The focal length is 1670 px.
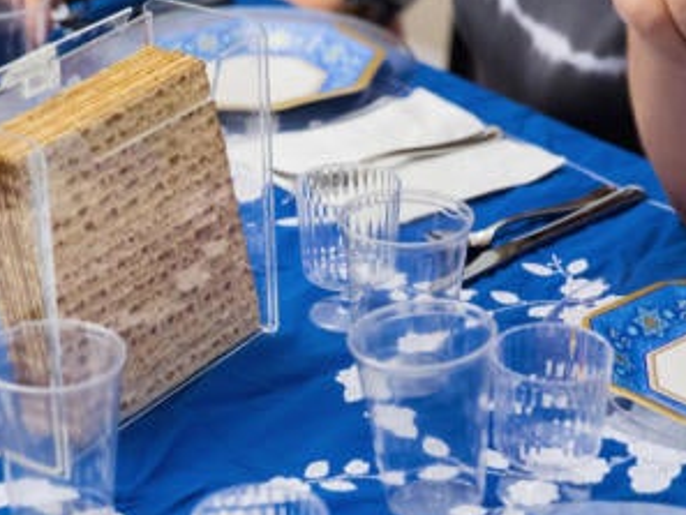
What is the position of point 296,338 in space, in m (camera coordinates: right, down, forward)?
(-0.04, 0.06, 1.27)

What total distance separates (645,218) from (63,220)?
0.57 meters

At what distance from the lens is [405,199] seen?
1.35m

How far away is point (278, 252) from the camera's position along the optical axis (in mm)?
1399

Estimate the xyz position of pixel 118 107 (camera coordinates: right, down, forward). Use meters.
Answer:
(-0.15, -0.10, 1.10)

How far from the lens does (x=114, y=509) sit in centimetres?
106

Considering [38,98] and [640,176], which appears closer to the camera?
[38,98]

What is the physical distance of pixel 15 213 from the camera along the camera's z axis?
1.05 m

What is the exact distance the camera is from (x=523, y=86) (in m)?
1.92

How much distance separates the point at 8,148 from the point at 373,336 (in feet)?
0.84

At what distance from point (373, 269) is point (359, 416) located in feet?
0.36

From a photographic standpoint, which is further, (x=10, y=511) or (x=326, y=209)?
(x=326, y=209)

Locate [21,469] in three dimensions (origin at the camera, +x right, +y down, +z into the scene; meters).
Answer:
(-0.20, 0.13, 1.02)

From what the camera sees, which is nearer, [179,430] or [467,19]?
[179,430]

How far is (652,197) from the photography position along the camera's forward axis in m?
1.47

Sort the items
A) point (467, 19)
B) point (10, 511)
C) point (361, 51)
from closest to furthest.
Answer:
point (10, 511) < point (361, 51) < point (467, 19)

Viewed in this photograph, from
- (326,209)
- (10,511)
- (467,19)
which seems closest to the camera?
(10,511)

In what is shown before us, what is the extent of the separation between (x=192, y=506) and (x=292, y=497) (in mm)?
138

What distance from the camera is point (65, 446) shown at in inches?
39.6

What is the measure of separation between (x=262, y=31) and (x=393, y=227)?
18 cm

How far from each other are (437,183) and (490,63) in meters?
0.57

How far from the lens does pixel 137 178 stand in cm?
112

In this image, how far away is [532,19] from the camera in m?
1.87
